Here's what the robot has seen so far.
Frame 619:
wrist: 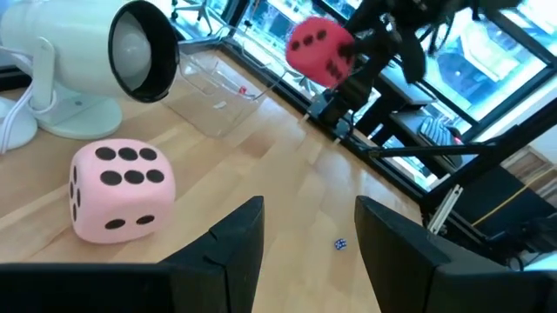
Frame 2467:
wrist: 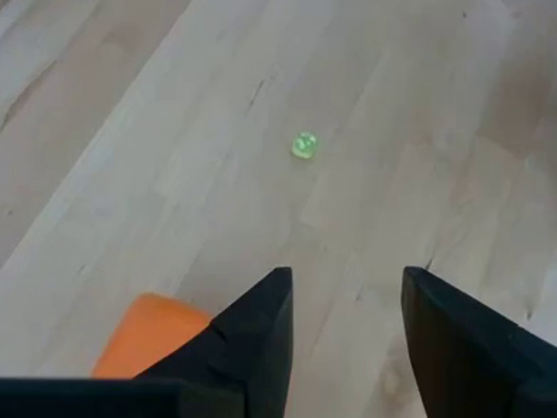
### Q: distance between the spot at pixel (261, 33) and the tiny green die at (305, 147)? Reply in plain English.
It's about 8.9 centimeters.

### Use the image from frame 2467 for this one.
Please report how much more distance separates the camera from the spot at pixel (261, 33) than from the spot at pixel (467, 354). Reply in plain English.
The spot at pixel (261, 33) is 26.0 centimeters farther back.

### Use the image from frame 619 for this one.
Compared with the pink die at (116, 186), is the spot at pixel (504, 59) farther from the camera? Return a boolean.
True

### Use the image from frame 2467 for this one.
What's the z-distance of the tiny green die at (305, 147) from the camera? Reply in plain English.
About 31.9 centimeters.

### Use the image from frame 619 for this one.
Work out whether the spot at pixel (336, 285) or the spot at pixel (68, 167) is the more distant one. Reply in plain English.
The farther one is the spot at pixel (336, 285).

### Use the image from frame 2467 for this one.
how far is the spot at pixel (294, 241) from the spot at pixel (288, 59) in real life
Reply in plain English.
Best guess: 13.2 centimeters.

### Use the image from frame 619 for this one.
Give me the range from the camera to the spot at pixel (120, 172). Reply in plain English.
The spot at pixel (120, 172) sits about 28.3 centimeters away.

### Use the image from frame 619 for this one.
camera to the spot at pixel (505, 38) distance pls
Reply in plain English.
I'd say 294.7 centimeters.

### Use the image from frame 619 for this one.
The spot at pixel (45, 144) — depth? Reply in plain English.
Roughly 35.9 centimeters.

